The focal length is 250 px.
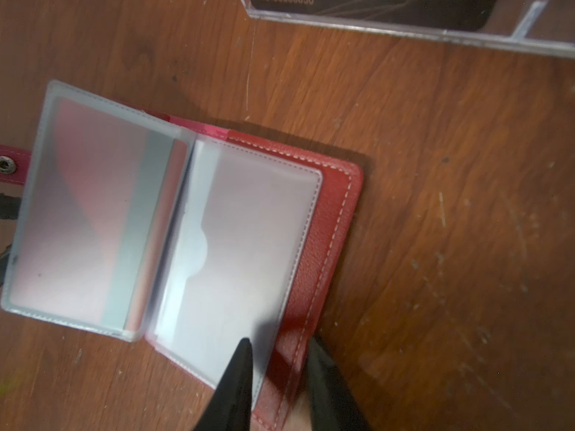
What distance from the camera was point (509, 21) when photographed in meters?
0.07

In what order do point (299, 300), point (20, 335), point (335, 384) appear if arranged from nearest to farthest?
point (335, 384), point (299, 300), point (20, 335)

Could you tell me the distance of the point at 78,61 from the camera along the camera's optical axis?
156 mm

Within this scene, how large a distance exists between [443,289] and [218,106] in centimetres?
11.5

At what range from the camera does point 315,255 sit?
0.09 metres

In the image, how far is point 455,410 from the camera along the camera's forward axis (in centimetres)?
8.3

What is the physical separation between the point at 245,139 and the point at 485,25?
0.276ft

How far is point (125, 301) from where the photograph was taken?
0.11 metres

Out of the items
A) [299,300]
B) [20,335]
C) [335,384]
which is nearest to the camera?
[335,384]

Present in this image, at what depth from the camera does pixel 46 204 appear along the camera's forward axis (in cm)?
9.6

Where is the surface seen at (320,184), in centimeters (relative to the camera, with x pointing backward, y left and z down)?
(-8.8, -1.1, -1.0)

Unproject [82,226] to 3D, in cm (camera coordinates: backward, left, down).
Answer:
(-10.0, 8.5, 0.4)

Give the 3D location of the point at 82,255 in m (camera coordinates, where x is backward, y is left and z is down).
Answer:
(-0.102, 0.087, 0.016)

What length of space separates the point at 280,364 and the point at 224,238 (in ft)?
0.17

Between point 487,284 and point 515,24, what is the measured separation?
0.238ft

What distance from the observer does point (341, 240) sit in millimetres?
89

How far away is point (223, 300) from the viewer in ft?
0.34

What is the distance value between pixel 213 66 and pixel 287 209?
0.255ft

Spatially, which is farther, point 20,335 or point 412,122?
point 20,335

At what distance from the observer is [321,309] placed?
0.303 feet

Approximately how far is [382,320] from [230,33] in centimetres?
13.2
